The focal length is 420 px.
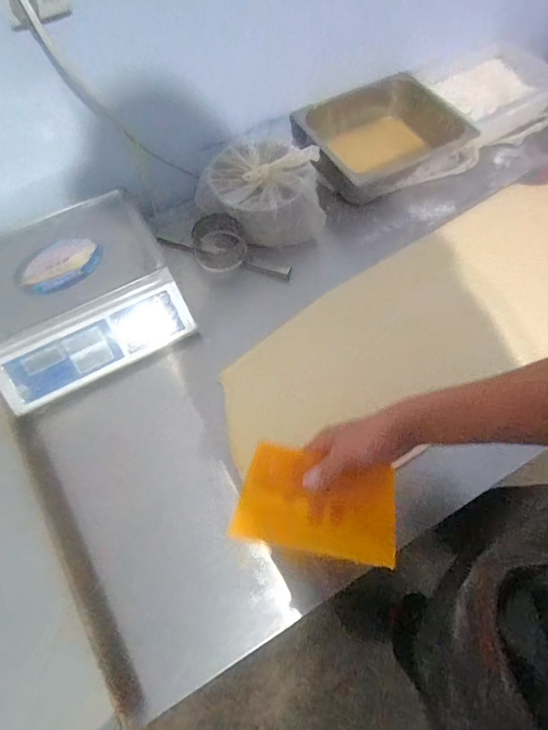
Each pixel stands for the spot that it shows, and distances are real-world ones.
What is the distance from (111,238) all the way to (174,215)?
0.163m

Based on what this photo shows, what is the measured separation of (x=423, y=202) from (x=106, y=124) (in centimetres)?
66.5

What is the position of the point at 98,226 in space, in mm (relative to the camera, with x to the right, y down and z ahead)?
(-334, -262, 775)

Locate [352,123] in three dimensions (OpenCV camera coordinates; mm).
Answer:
(189, -587, 989)

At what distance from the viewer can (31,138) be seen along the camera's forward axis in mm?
701

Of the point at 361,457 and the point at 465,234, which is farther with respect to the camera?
the point at 465,234

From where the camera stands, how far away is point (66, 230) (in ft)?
2.525

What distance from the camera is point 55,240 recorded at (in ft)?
2.491

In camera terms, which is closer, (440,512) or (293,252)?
(440,512)

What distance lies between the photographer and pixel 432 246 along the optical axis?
34.05 inches

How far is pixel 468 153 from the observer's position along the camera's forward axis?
0.922 meters

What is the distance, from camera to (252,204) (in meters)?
0.771

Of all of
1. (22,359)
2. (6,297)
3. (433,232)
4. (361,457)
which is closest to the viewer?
(361,457)

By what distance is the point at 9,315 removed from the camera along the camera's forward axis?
0.769 meters

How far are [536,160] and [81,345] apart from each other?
3.477 ft

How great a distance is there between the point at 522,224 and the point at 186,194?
0.721 meters

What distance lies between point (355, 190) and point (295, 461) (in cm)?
62.3

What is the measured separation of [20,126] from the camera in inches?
26.84

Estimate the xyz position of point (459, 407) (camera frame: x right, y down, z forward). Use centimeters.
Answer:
(20.3, 4.6, 46.9)

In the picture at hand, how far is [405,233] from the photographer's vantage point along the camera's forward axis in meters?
0.882

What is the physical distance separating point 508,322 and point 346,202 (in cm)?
42.7

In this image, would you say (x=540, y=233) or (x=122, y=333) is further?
(x=540, y=233)

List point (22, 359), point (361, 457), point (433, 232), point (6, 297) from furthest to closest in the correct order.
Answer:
point (433, 232)
point (6, 297)
point (22, 359)
point (361, 457)
